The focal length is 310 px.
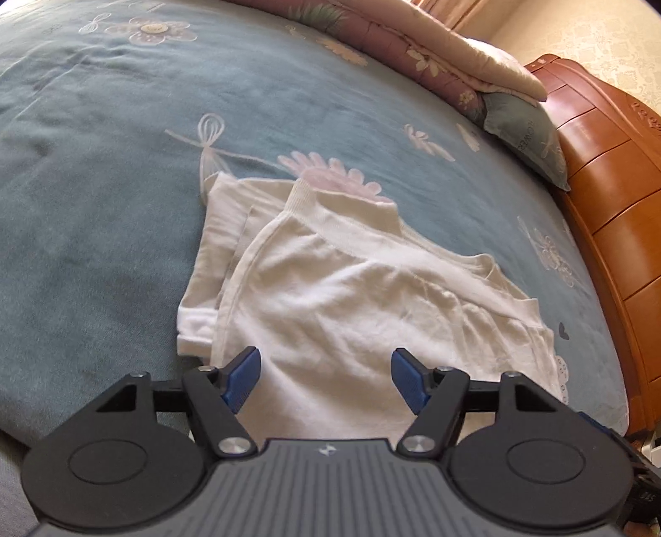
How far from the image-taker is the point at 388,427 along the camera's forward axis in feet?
0.639

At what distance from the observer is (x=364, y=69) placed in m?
0.644

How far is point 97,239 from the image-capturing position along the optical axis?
0.557 feet

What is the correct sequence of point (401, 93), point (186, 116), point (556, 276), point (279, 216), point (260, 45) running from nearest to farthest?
1. point (279, 216)
2. point (186, 116)
3. point (260, 45)
4. point (556, 276)
5. point (401, 93)

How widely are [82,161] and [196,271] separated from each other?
153mm

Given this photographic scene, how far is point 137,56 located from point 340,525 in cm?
49.9

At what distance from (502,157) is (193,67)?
2.761ft

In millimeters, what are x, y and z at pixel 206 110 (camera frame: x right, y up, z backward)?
(-132, 170, -286)

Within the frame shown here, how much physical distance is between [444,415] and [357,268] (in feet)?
0.567

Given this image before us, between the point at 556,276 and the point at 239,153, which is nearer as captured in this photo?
the point at 239,153

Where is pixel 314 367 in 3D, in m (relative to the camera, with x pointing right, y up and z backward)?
(-0.010, -0.061, -0.186)

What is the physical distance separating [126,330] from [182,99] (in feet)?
0.855

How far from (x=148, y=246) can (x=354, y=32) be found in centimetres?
87.9

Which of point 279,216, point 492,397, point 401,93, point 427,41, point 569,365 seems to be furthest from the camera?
point 427,41

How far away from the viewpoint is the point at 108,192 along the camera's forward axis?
0.620ft

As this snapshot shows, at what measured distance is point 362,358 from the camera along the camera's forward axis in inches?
8.05

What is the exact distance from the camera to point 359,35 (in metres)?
0.725

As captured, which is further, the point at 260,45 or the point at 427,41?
the point at 427,41

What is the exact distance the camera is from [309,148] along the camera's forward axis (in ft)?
1.108

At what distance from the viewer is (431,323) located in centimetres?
25.4

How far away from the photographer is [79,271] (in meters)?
0.154

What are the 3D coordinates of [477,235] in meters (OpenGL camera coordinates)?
(0.213, 0.049, -0.417)
